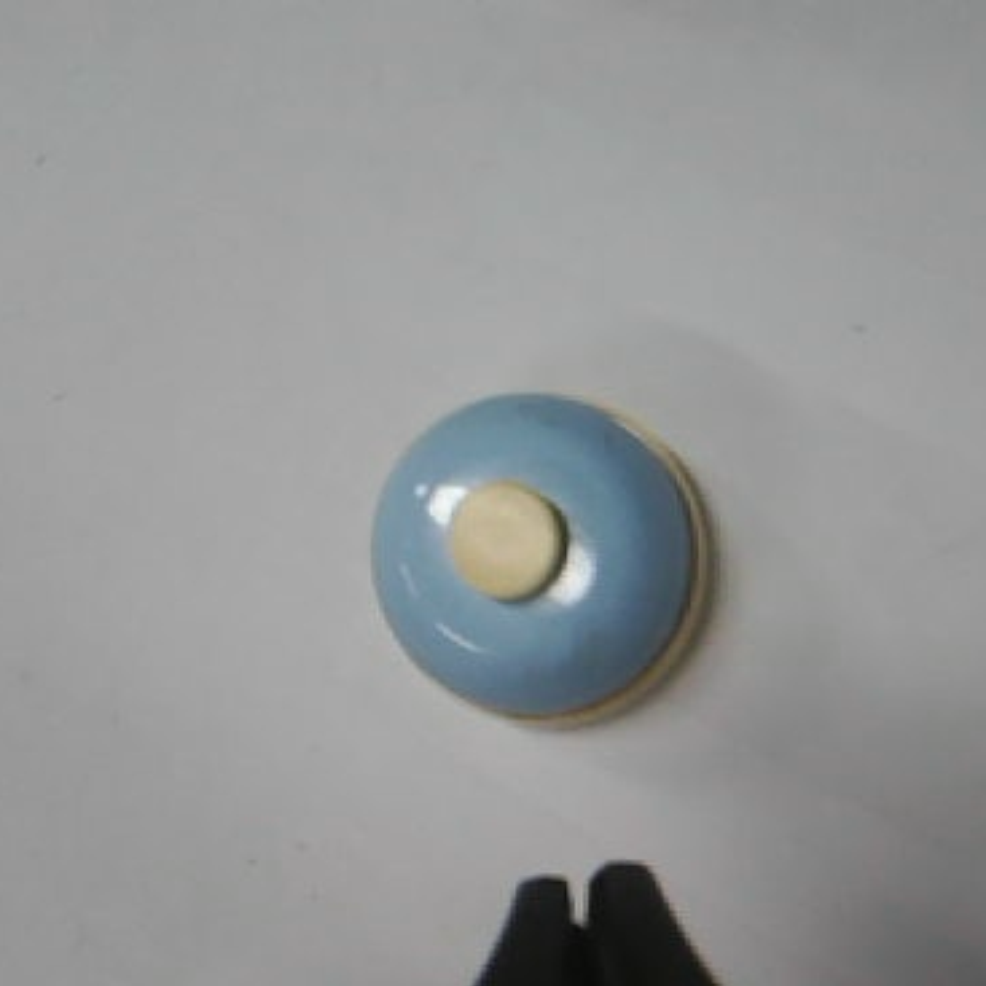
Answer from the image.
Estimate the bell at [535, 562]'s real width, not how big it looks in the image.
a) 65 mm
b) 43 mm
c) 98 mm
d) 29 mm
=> a
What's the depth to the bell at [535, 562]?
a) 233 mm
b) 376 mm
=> a
